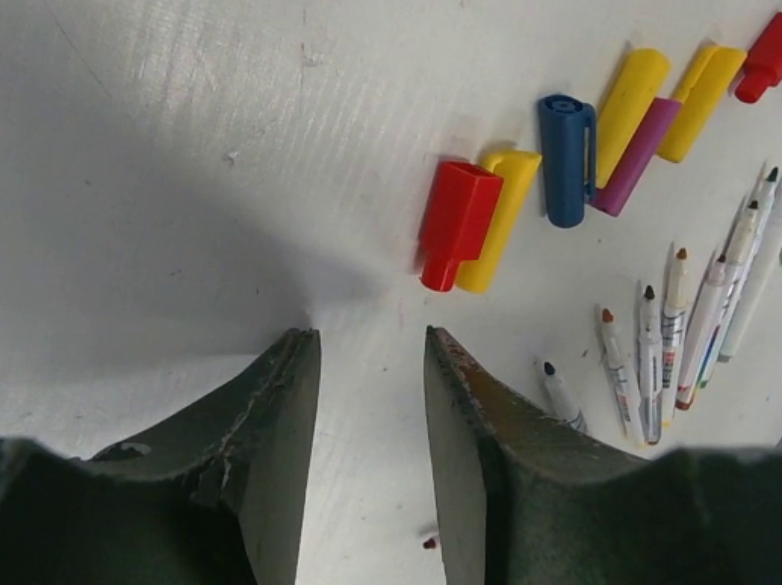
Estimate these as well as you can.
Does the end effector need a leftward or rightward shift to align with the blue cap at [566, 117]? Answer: right
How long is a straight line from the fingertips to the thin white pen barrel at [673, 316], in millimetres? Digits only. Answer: 189
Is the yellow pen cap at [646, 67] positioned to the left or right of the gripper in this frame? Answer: right
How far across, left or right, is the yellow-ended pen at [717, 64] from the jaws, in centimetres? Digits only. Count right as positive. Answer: 11.6
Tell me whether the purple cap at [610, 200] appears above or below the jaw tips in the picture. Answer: above
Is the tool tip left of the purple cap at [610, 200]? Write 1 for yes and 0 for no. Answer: 1
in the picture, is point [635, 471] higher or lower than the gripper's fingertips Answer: lower
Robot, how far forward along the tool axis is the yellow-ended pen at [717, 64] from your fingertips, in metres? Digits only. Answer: 0.098
